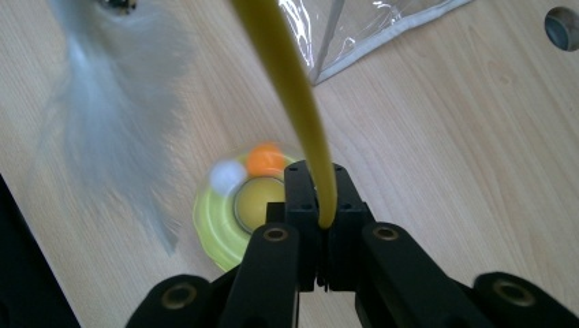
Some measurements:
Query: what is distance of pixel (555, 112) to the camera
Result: Roughly 29.3 cm from the viewpoint.
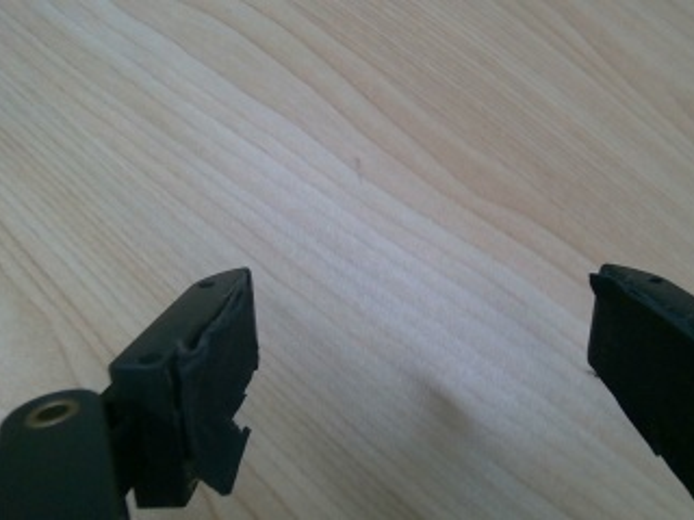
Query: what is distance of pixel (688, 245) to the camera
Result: Roughly 16.4 cm from the viewpoint.
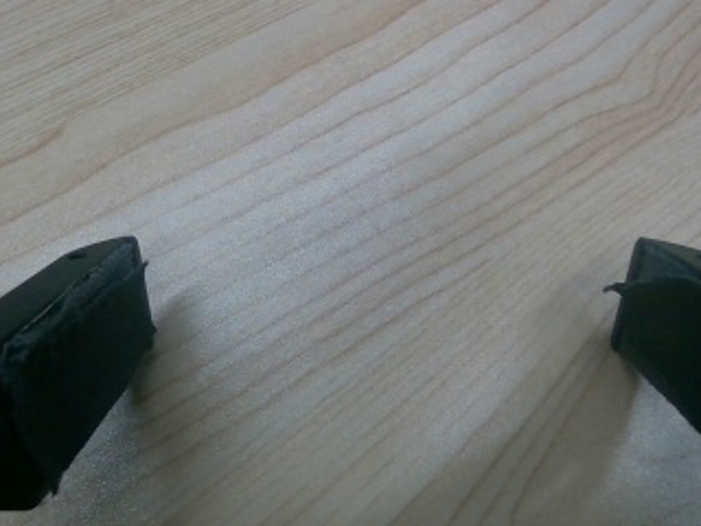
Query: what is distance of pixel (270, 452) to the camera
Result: Roughly 11.7 cm from the viewpoint.
